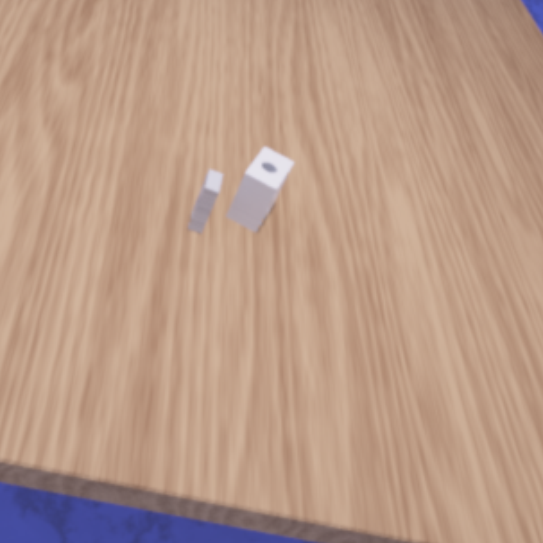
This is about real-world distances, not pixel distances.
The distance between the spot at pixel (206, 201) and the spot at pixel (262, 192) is 6.4cm.
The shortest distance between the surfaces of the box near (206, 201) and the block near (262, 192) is 2.4cm.
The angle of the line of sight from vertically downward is 51°.
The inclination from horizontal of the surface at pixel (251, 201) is 90°.
